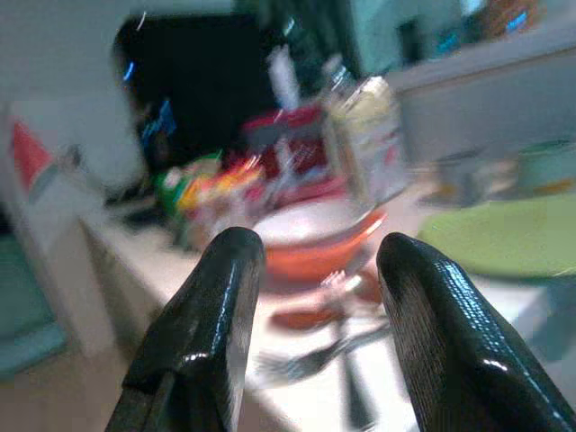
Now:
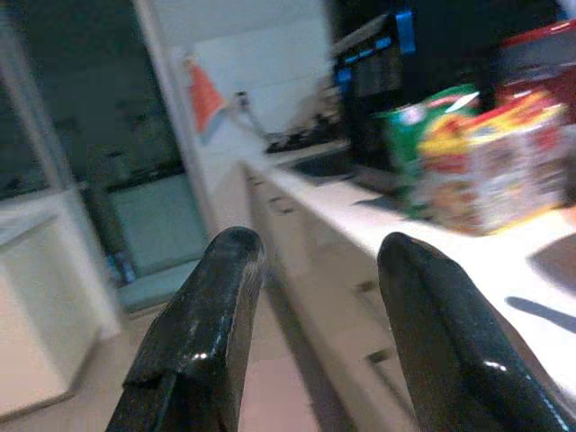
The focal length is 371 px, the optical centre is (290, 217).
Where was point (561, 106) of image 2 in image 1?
[263, 171]
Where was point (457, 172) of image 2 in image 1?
[196, 219]
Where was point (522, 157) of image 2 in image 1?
[237, 205]
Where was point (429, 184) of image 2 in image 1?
[188, 228]
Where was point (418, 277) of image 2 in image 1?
on the gripper
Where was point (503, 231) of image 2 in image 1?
hidden
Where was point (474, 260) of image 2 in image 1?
hidden
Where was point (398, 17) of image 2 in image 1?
[162, 105]
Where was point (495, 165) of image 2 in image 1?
[219, 212]
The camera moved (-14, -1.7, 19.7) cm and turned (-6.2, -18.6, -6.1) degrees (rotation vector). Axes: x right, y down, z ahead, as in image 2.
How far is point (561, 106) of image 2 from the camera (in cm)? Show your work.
Same point in image 1: (263, 171)
Lens distortion: small
With the camera's turn undone = (263, 171) rotated by (6.2, 18.6, 6.1) degrees = (394, 131)
Shift in x = 394 - 561 = -167 px
Pixels from centre = 394 - 290 = 104 px
Depth = (focal length · move right - pixels from centre · move ahead) / shift = (371 · (-14) - 104 · 19.7) / (-167) = (-5194 - 2048.8) / (-167) = -7242.8 / (-167) = 43.4 cm
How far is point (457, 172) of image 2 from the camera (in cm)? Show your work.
Same point in image 1: (196, 219)
Lens distortion: small
With the camera's turn undone = (196, 219) rotated by (6.2, 18.6, 6.1) degrees = (321, 176)
Shift in x = 321 - 457 = -136 px
Pixels from centre = 321 - 290 = 31 px
Depth = (focal length · move right - pixels from centre · move ahead) / shift = (371 · (-14) - 31 · 19.7) / (-136) = (-5194 - 610.7) / (-136) = -5804.7 / (-136) = 42.7 cm
